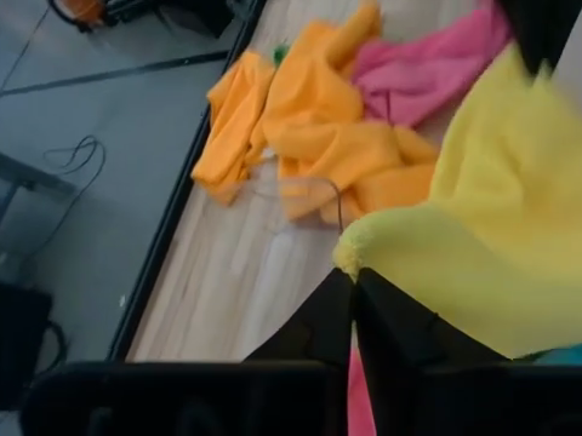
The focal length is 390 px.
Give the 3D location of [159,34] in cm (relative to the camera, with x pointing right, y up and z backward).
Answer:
(-92.3, 129.7, -284.8)

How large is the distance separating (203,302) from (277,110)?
0.270 m

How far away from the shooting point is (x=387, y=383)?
0.075m

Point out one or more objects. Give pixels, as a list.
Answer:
- yellow towel (348, 252)

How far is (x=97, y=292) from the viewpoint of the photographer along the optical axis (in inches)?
82.57

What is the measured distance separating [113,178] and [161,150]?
38.8cm

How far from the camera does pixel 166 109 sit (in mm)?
2425

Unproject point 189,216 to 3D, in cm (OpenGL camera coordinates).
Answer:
(-15.3, 0.3, -61.2)

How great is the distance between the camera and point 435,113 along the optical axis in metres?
0.443

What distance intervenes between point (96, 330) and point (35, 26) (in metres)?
3.542

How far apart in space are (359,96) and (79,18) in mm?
3714

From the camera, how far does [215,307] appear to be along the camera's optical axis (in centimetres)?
51.6

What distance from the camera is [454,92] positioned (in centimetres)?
42.0

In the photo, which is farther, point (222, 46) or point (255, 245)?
point (222, 46)

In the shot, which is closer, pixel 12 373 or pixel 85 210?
pixel 12 373

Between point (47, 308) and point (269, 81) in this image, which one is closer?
point (269, 81)

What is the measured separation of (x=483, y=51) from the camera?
1.353 feet

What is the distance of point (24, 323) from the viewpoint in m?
2.120
